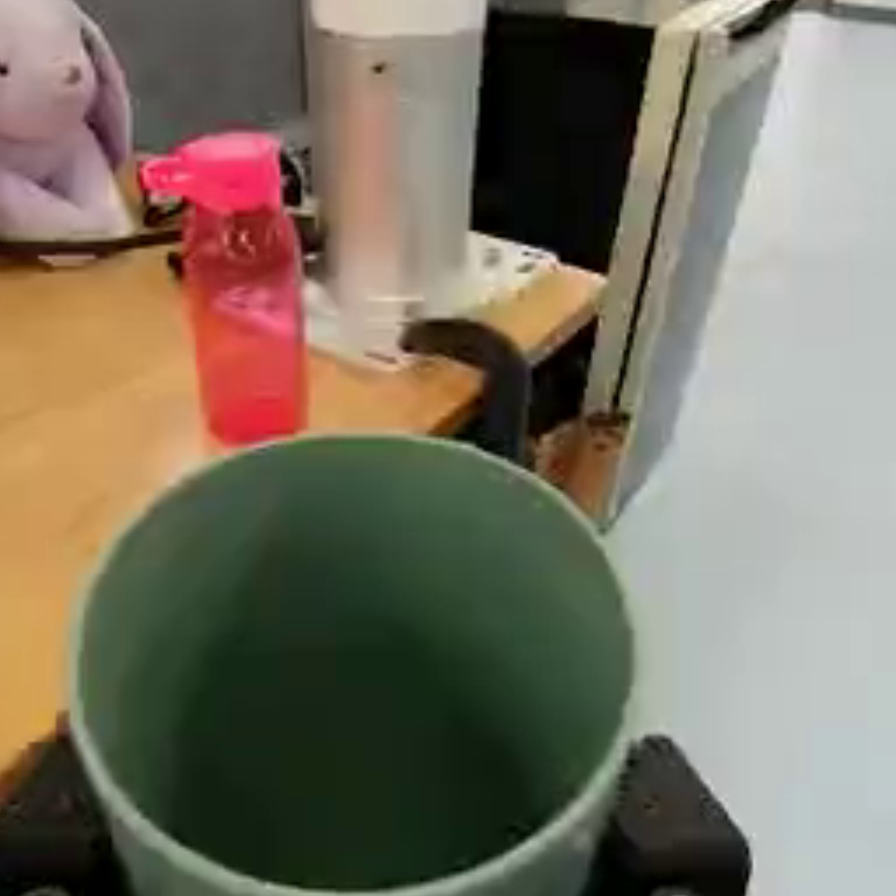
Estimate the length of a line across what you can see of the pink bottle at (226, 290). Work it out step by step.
True span ≈ 6.4 cm
Edges: (187, 301), (299, 272)
Span in the image = sqrt((299 - 187)^2 + (301 - 272)^2) = 116 px
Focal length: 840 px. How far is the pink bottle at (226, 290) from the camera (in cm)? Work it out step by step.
Distance = focal length * true span / span in the image = 840 * 6.4 / 116 = 46.3 cm
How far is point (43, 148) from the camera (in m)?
0.683
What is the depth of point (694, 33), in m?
1.024
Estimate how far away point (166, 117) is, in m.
1.043
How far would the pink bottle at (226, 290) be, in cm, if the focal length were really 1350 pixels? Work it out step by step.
Distance = focal length * true span / span in the image = 1350 * 6.4 / 116 = 74.5 cm
